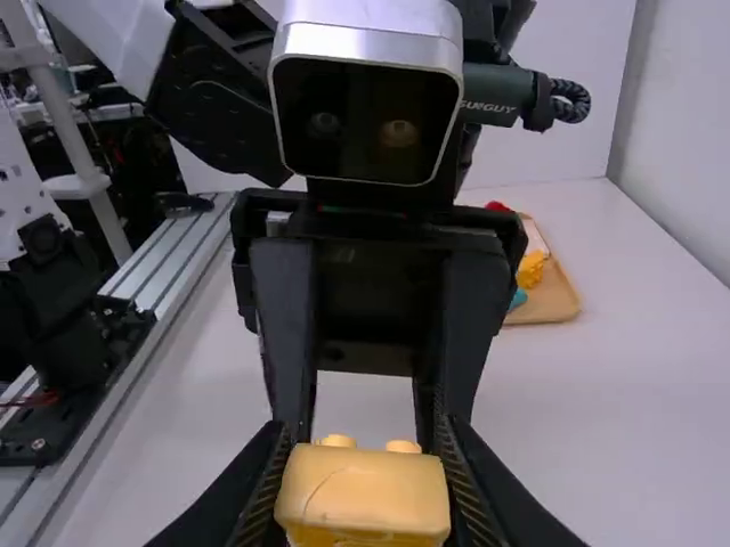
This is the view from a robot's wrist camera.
> Compute the norm of the vector from the block at (362, 490) to the surface at (499, 348).
Best guess: 42.2 cm.
> what is distance of the block at (362, 490) to the camera
About 8.4 cm from the camera.
> Report the depth value at the surface at (499, 348).
That's 47.9 cm.
> I'm trying to tell which is farther from the camera, the surface at (584, 139) or the surface at (99, 270).
The surface at (584, 139), by depth.
> Hey, which is nearer the camera, the surface at (211, 282) or the surface at (142, 78)?
Closer: the surface at (142, 78)
> What depth does the camera see the surface at (380, 18) at?
It's about 9.6 cm away.
> Length of the straight line joining the surface at (227, 243) and the surface at (380, 18)?
~69.5 cm
> What's the distance to the surface at (227, 243) from the camera position?
I'd estimate 74.9 cm.
